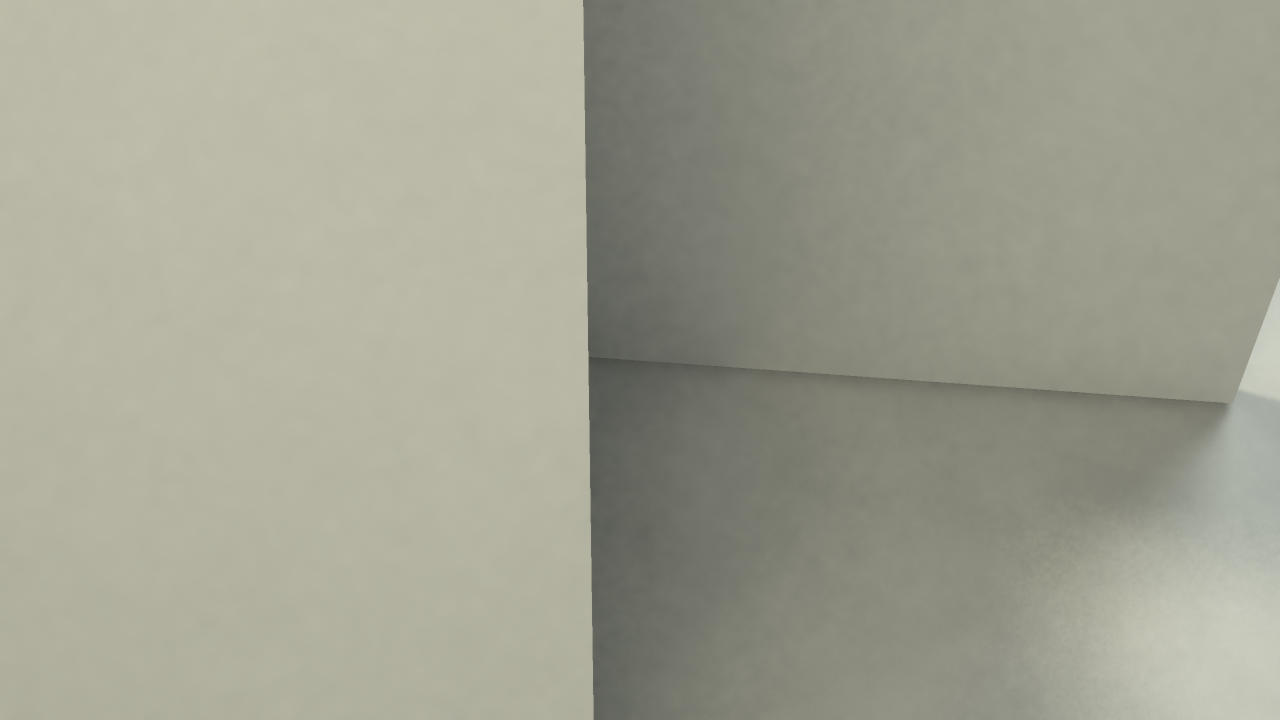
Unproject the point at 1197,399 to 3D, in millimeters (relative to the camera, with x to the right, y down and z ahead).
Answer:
(274, 19, 883)

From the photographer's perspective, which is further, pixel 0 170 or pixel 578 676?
pixel 578 676

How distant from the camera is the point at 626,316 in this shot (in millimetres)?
876

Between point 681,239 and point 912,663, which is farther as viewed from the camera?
point 681,239

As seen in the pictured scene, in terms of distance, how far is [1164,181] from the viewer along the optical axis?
78.6 centimetres

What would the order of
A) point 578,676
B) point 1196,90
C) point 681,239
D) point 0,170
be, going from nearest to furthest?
point 0,170 < point 578,676 < point 1196,90 < point 681,239

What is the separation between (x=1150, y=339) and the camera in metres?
0.856

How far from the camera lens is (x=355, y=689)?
1.684ft

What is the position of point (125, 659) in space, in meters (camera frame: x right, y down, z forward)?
(-0.143, 0.083, 0.497)

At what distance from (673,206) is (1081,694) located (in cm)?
28.1

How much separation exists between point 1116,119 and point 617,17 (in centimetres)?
21.7

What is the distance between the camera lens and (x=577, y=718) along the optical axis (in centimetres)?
53.0

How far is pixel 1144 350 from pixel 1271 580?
12.4cm

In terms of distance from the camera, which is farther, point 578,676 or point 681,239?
point 681,239

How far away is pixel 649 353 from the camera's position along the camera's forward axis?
89.4cm

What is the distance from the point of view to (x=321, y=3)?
0.343 m

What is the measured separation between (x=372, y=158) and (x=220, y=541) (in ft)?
0.448

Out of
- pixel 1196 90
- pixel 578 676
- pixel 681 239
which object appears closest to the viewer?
pixel 578 676

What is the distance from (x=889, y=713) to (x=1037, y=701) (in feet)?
0.211

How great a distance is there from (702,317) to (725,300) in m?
0.017

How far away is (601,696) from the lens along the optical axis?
0.766m

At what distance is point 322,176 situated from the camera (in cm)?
37.4

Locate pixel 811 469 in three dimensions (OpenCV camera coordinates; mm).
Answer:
(82, 52, 854)
